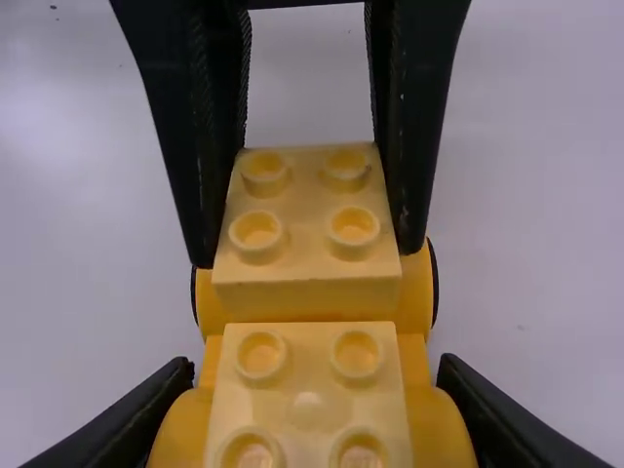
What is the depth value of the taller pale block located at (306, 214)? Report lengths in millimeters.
~72 mm
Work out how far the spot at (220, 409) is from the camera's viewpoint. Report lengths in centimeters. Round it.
~6 cm
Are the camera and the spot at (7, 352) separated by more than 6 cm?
yes
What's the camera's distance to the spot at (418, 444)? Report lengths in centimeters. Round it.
~6 cm
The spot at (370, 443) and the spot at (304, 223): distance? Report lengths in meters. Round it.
~0.04 m
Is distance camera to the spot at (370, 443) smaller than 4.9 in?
yes
